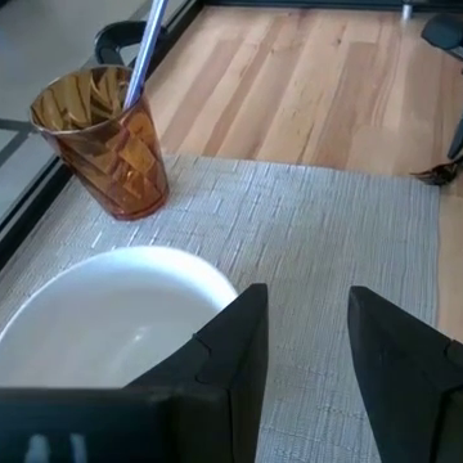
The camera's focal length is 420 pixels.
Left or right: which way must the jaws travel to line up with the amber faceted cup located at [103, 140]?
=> left
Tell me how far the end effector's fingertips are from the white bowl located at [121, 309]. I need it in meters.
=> It measures 0.222 meters.
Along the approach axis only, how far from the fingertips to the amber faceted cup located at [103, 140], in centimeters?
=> 22.1 centimeters from the fingertips.
